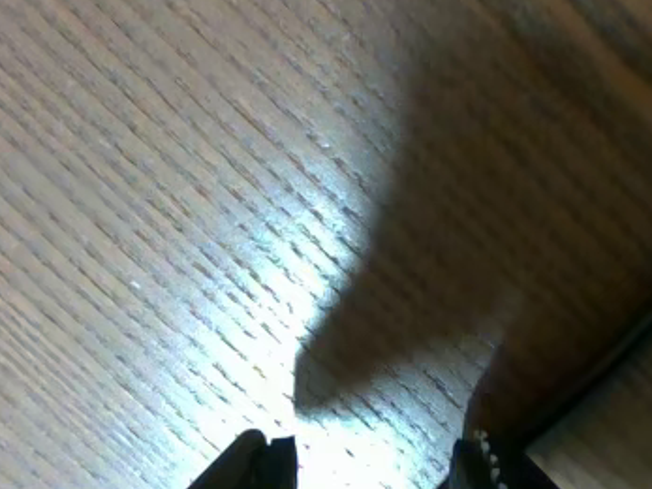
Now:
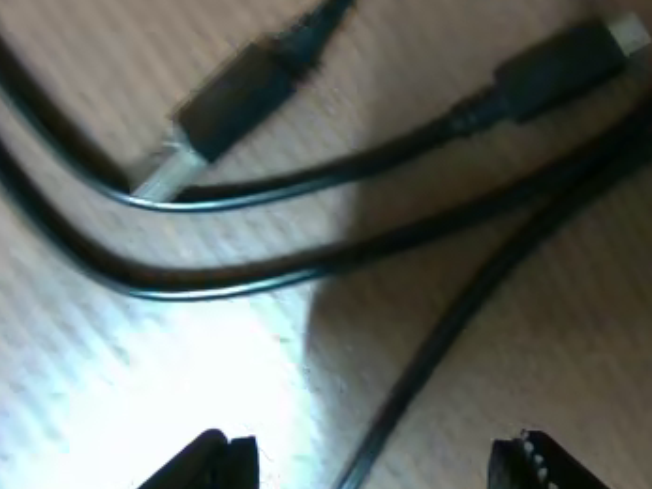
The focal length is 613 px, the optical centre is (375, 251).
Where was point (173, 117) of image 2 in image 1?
out of view
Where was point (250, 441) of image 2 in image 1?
on the gripper
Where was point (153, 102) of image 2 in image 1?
out of view
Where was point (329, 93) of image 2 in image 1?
out of view
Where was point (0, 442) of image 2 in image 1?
out of view
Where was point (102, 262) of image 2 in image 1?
out of view
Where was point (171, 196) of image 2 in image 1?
out of view
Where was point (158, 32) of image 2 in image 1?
out of view
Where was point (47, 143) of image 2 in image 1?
out of view
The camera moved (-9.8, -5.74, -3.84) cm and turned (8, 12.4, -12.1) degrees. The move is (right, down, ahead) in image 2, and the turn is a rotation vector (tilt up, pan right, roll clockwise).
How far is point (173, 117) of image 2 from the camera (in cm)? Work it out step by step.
Same point in image 1: out of view, so can't triangulate
Estimated depth ≈ 11.9 cm
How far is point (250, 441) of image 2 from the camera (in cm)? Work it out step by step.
Same point in image 1: it moves with the camera, so can't triangulate
Estimated depth ≈ 9.5 cm
